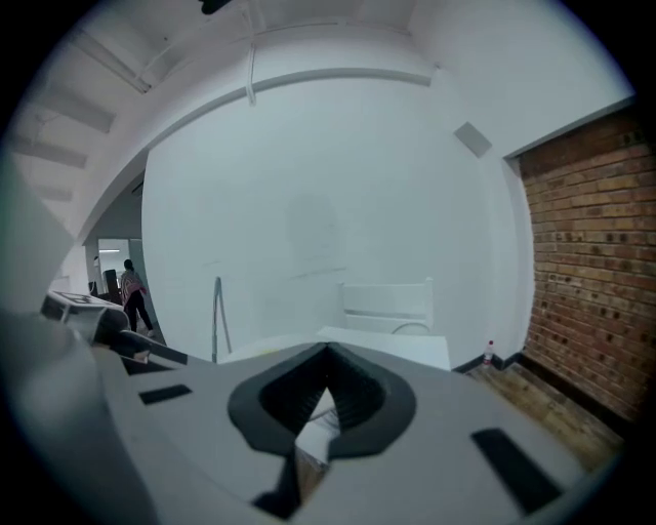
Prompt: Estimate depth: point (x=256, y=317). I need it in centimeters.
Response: 74.1

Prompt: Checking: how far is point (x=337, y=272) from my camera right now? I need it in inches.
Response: 28.5

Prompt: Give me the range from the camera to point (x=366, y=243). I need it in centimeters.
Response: 71.4

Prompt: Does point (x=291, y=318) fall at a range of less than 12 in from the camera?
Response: no

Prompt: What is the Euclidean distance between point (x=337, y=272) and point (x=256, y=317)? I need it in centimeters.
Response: 48.4

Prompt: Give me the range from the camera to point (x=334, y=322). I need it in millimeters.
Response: 740

